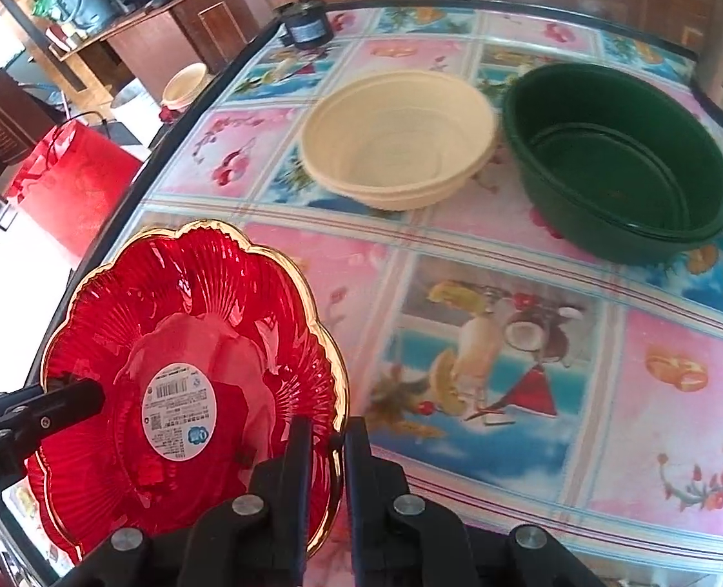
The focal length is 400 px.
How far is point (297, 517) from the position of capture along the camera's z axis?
7.3 cm

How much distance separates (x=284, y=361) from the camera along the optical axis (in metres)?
0.14

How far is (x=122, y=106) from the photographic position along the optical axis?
57.40 inches

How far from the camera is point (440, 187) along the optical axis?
0.23 metres

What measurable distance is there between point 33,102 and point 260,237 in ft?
12.22

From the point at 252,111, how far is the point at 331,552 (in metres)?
0.42

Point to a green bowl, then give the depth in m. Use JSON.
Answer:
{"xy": [614, 160], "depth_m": 0.262}

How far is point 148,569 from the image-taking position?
55 mm

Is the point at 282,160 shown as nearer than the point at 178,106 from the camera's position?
Yes

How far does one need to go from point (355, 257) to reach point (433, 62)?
0.25 meters

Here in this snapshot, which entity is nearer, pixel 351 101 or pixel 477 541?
pixel 477 541

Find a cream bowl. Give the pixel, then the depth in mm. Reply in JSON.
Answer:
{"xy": [395, 140], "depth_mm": 314}

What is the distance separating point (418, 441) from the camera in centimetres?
20.8

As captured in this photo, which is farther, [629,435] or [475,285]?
[475,285]

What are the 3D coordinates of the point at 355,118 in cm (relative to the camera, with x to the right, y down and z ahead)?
(-0.3, -14.5, 30.6)

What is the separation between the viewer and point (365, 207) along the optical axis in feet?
0.95

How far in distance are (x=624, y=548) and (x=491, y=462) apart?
10.0 centimetres

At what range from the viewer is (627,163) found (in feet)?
0.85

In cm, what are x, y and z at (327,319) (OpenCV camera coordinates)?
(-2.2, 1.7, 25.6)
